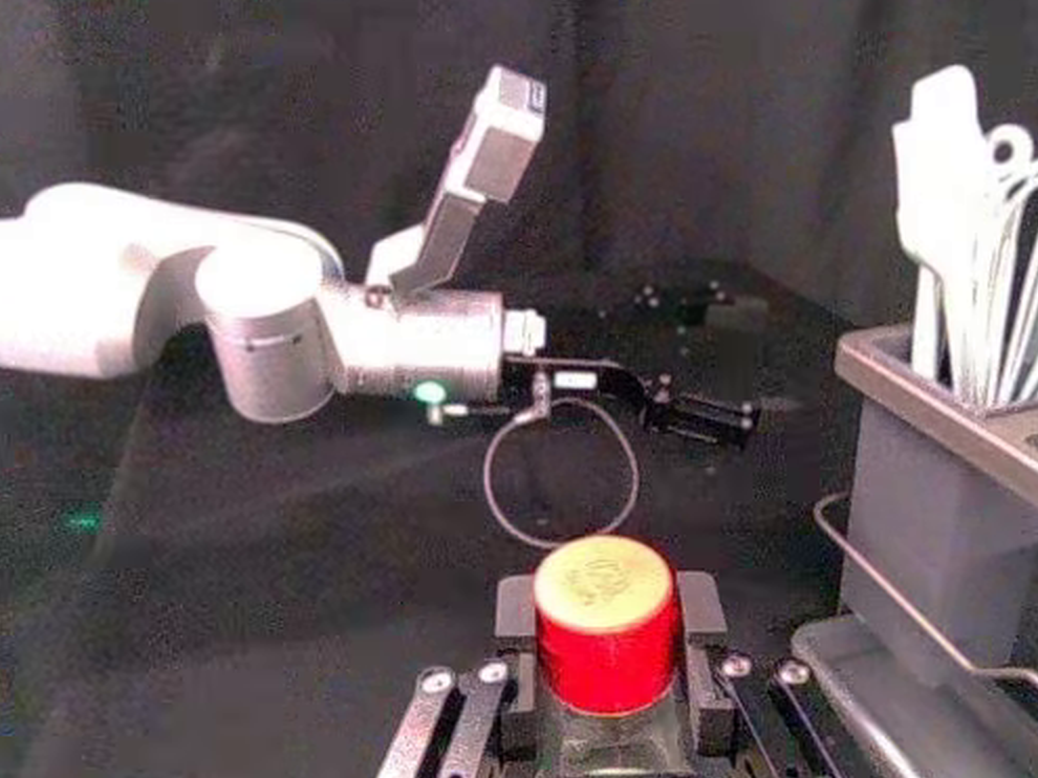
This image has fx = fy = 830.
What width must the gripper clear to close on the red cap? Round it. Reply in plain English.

That'd be about 1 in.

